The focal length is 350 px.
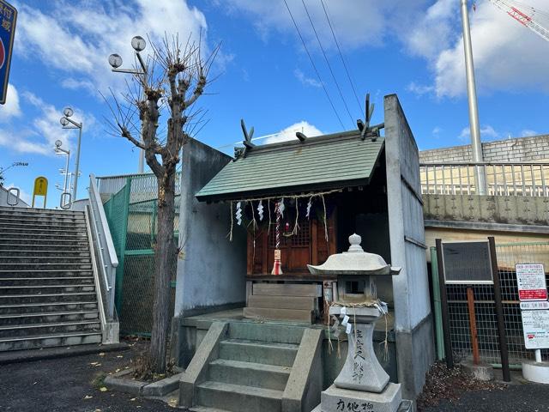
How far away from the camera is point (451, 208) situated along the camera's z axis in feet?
29.7

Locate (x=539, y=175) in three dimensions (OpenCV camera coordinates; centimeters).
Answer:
(704, -81, 918)

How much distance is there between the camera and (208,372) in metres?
5.81

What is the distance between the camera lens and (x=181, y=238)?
7246 mm

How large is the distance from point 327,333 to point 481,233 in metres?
5.39

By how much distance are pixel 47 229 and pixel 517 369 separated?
47.7 ft

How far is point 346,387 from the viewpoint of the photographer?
4.66 metres

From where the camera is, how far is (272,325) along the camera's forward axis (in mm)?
6238

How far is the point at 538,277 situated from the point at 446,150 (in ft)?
28.2

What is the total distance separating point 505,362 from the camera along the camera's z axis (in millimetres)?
6707

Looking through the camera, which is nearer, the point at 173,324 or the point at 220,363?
the point at 220,363

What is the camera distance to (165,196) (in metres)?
6.70

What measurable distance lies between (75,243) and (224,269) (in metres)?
6.78

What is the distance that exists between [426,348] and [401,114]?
15.1 ft

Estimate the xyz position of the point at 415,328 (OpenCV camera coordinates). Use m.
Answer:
(2.35, 2.04, 5.77)

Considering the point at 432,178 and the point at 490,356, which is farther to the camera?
the point at 432,178

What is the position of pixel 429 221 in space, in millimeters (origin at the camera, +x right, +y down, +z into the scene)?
(4032, 391, 9016)

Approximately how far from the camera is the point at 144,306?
380 inches

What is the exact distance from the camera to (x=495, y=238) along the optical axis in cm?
854

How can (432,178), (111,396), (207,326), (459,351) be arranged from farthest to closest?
(432,178), (459,351), (207,326), (111,396)

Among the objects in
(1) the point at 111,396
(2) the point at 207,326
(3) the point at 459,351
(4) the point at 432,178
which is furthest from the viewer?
(4) the point at 432,178

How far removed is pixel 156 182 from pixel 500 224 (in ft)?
31.1

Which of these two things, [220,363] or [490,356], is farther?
[490,356]
